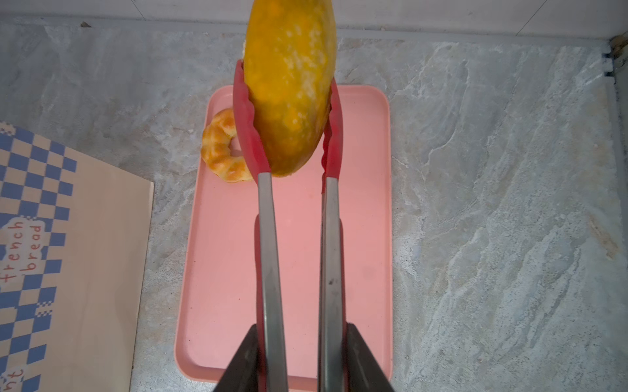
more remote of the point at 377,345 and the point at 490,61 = point at 490,61
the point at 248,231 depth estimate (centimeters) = 30.5
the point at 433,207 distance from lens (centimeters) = 29.6
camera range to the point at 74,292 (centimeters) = 22.4
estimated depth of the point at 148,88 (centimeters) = 36.1
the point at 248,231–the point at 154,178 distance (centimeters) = 16.8
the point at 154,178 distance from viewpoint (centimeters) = 33.3
